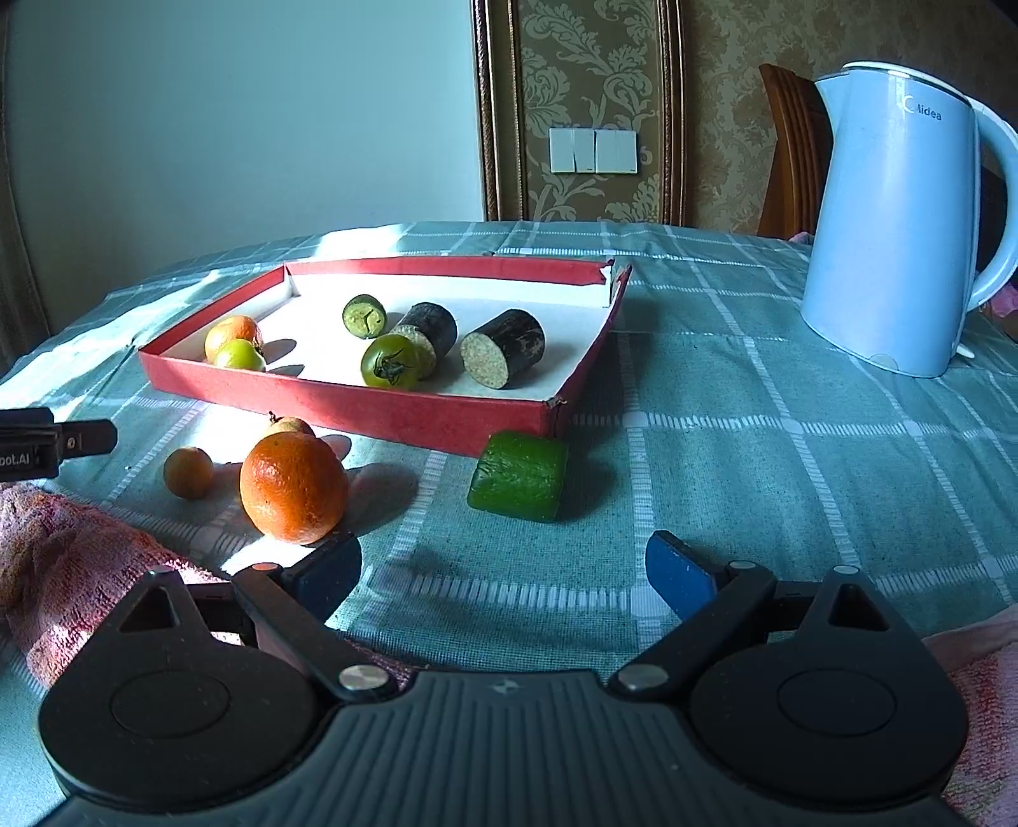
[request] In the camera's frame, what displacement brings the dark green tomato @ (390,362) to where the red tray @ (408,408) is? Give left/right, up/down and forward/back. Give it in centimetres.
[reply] right: 1.7 cm, down: 2.4 cm, back: 3.5 cm
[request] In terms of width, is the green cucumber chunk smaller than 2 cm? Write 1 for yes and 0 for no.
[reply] 0
